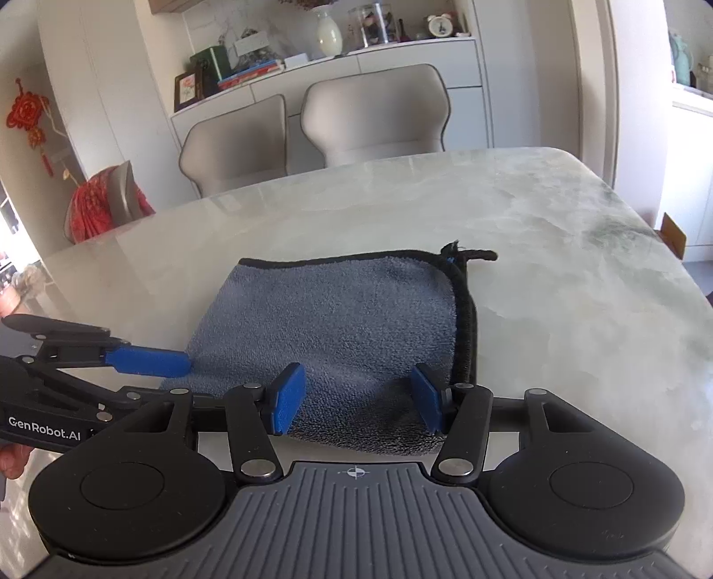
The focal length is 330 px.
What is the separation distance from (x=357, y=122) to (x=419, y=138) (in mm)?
195

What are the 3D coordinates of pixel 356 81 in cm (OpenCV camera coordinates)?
(-0.9, -66.0, 88.9)

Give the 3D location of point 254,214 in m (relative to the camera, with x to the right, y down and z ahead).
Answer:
(-0.136, -0.104, 0.414)

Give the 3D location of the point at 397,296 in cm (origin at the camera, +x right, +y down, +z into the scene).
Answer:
(2.3, 0.1, 20.1)

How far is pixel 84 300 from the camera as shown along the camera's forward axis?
1.201 feet

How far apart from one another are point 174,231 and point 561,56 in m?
1.280

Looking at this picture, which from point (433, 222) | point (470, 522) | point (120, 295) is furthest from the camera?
point (120, 295)

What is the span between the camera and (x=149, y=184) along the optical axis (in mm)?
1337

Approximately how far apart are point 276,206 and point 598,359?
1.291 feet

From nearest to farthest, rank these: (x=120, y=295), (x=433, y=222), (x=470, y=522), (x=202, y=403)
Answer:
(x=470, y=522) → (x=202, y=403) → (x=433, y=222) → (x=120, y=295)

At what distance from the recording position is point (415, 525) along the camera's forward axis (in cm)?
4.3

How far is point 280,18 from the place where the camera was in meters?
1.089

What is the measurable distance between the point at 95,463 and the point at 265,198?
44.8cm

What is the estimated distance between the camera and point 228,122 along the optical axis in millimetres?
980

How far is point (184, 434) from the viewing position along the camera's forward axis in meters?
0.064

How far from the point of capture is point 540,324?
18.1cm

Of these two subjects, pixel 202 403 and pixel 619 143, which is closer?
pixel 202 403

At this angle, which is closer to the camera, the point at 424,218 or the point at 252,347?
the point at 252,347

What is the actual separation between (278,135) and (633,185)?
3.908 feet

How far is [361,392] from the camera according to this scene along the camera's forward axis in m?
0.157

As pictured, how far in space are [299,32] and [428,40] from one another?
0.641m

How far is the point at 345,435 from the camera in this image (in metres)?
0.146

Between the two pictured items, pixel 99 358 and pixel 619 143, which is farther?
pixel 619 143
